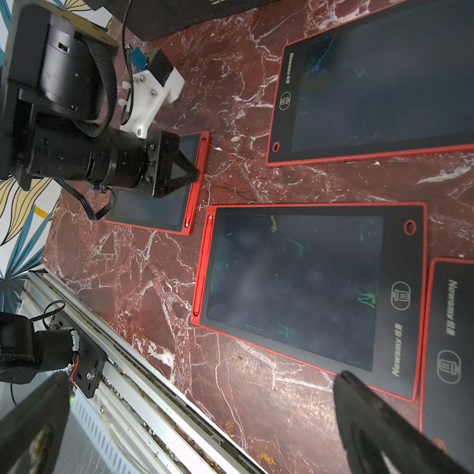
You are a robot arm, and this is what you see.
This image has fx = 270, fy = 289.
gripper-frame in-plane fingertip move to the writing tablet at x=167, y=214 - left 5 cm, down 7 cm
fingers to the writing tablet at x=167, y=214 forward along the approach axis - 31 cm
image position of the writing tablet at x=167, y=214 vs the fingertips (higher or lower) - higher
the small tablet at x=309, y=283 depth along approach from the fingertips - 15 cm
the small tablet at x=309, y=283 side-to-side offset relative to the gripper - right 11 cm
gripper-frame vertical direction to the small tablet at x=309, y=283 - down
